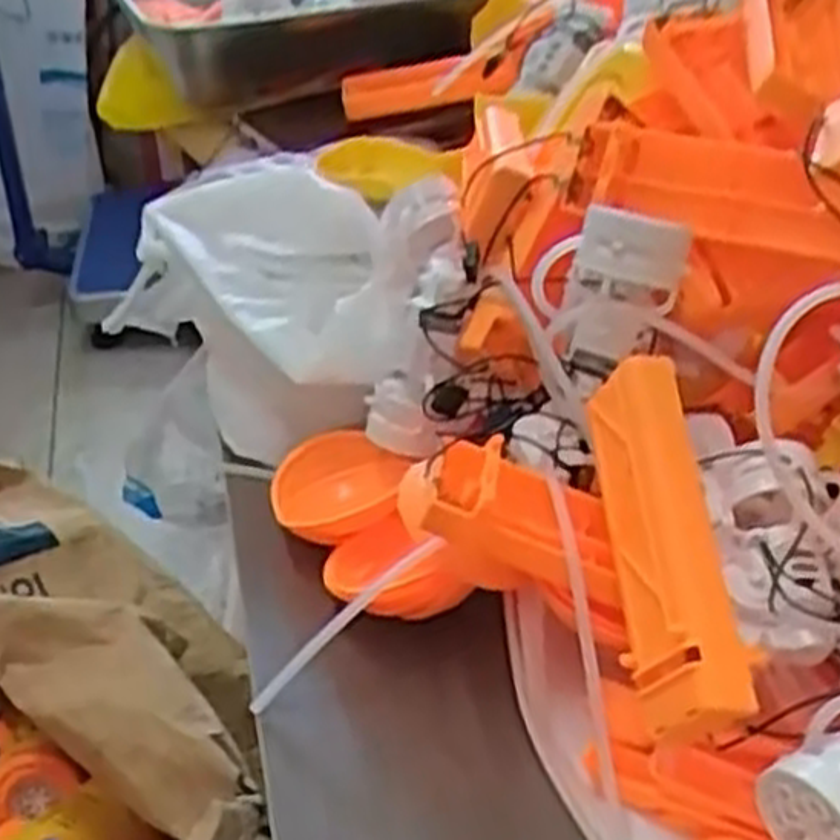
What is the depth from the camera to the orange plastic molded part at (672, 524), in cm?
34.9
